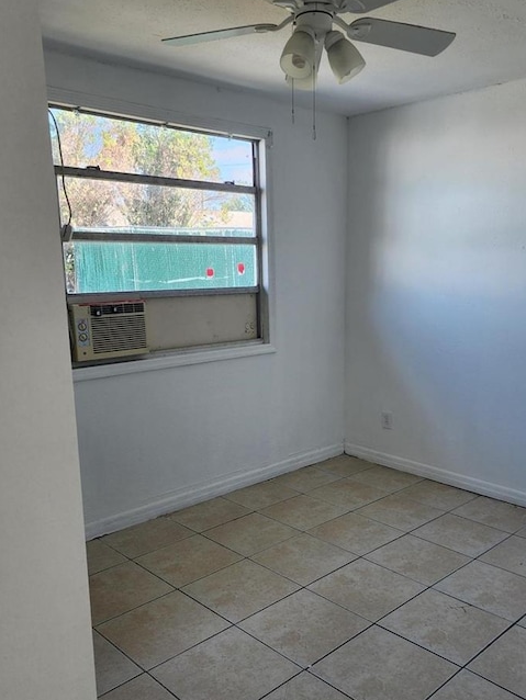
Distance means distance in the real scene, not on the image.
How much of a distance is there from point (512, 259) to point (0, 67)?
300 cm

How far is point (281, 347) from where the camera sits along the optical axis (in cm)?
396

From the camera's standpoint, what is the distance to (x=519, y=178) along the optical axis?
10.6ft

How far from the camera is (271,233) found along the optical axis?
3784 mm

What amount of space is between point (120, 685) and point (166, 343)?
188 cm

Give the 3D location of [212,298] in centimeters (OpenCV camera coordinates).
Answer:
(-31, -31, 363)

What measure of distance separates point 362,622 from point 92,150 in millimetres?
2592

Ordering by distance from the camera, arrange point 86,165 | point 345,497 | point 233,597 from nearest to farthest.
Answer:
1. point 233,597
2. point 86,165
3. point 345,497

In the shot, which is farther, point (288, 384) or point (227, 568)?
point (288, 384)

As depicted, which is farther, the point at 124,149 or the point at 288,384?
the point at 288,384

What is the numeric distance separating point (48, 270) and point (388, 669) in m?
1.83

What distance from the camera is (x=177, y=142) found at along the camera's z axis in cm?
338

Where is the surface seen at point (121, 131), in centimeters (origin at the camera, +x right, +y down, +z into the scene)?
(-74, -114, 315)

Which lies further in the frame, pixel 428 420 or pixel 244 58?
pixel 428 420

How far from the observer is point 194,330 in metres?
3.57

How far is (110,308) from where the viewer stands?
3.13 metres

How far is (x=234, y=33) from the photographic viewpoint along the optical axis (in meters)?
2.06

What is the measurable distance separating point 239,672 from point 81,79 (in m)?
2.73

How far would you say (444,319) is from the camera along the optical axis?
3.69 m

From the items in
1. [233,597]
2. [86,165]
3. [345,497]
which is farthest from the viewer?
[345,497]

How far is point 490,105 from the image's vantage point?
10.9ft

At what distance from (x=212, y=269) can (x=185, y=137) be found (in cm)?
76

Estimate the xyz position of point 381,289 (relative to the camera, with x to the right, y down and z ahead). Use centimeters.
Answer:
(84, -43, 406)
